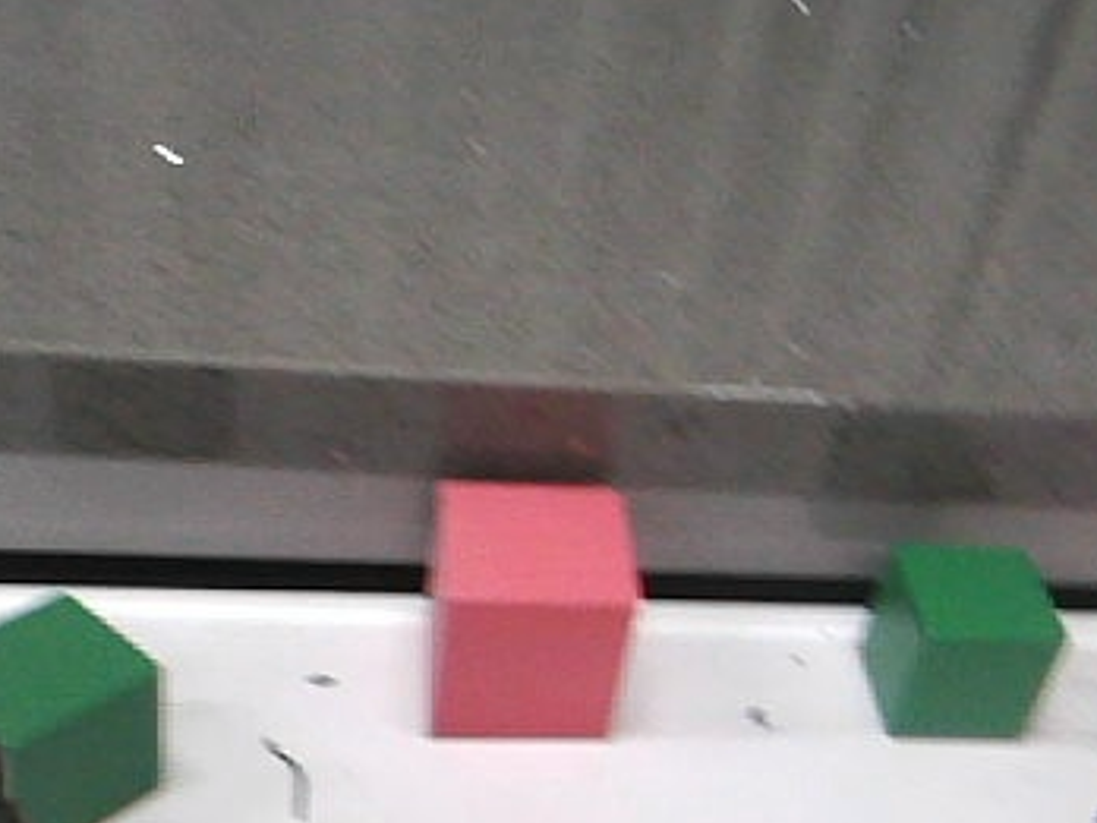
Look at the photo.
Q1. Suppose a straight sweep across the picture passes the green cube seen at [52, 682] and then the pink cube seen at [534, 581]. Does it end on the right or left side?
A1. Right.

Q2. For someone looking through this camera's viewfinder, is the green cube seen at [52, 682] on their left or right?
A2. Left.

